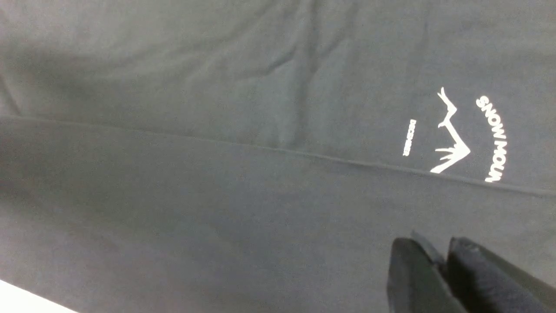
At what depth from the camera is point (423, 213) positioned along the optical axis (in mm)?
292

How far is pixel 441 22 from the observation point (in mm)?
317

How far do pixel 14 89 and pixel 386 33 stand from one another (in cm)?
31.1

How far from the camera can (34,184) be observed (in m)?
0.315

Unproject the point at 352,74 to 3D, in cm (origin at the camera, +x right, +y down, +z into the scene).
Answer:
(5.3, -7.1, 31.4)

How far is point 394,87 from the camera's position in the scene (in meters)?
0.310

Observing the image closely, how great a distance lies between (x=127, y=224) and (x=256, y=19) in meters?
0.195

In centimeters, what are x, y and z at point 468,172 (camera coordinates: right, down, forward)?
(13.6, 0.6, 29.5)

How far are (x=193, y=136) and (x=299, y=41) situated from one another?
0.381 feet

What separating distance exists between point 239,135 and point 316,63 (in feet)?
0.279

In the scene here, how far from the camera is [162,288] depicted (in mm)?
296

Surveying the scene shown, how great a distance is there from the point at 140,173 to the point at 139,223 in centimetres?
3.9

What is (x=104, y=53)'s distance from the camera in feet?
1.084

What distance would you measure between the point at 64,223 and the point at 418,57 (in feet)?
1.008

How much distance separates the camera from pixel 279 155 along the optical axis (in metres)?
0.307

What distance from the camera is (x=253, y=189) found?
30.3cm

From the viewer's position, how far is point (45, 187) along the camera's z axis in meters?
0.314

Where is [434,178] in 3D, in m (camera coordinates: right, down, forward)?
(0.111, 0.011, 0.296)
